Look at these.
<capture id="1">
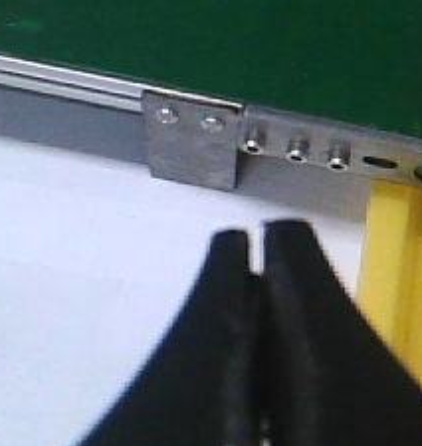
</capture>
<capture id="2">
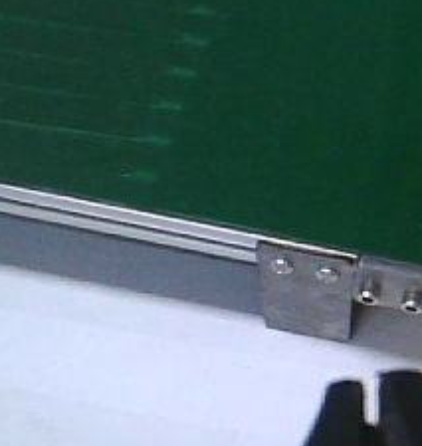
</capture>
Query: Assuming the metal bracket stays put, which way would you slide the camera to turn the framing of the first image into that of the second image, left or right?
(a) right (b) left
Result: (b)
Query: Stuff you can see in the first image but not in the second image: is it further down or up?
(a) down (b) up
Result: (a)
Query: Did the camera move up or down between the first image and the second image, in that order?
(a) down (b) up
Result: (b)
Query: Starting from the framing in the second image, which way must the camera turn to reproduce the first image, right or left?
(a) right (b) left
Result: (a)
